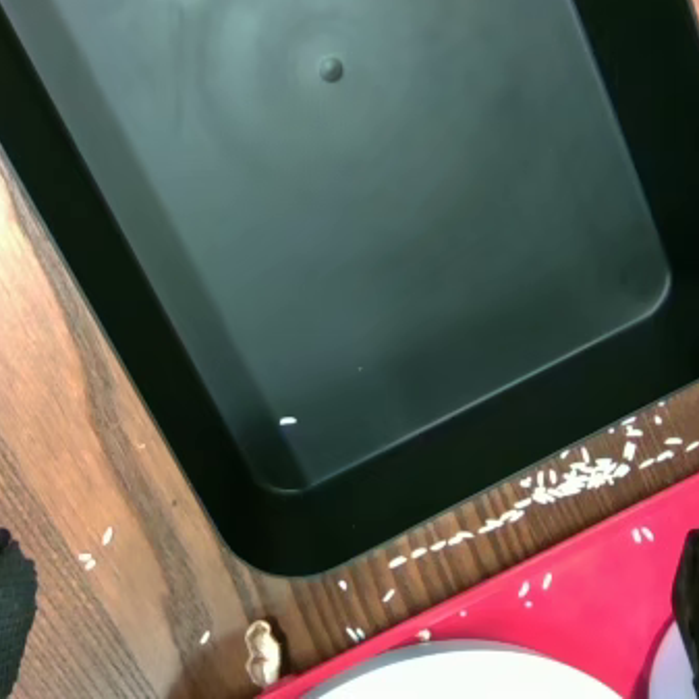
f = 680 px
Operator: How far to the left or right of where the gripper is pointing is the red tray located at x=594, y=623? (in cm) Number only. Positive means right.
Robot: 9.5
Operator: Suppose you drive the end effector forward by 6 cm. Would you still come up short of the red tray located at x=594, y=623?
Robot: Yes
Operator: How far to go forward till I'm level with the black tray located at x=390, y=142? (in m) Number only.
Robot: 0.155
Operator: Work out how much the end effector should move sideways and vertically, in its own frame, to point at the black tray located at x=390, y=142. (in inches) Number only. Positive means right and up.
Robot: [0.5, 1.2]
